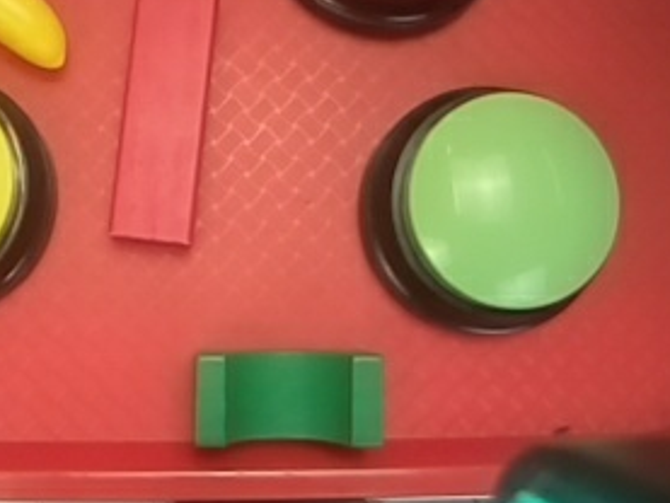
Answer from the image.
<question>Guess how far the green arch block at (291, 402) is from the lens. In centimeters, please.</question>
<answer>26.4cm</answer>
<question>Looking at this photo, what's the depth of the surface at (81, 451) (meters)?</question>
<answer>0.266m</answer>
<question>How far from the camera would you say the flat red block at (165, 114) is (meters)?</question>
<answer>0.276m</answer>
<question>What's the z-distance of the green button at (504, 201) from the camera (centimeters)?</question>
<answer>27.0cm</answer>
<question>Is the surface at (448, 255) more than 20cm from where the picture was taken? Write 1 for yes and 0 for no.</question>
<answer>1</answer>
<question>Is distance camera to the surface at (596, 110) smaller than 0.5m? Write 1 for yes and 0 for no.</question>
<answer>1</answer>
